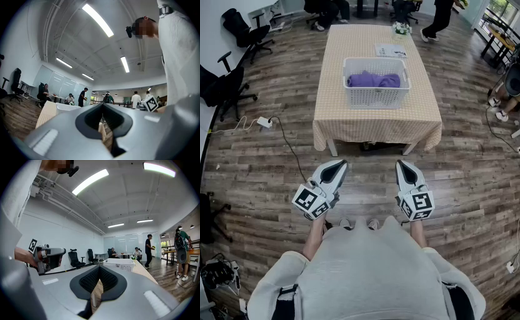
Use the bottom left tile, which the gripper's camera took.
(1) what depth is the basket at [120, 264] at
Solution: 46.0 centimetres
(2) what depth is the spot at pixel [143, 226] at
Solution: 316.1 centimetres
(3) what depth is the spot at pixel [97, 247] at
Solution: 409.2 centimetres
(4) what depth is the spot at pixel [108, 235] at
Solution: 479.8 centimetres
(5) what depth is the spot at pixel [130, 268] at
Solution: 40.8 centimetres
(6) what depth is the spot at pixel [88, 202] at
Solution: 225.4 centimetres
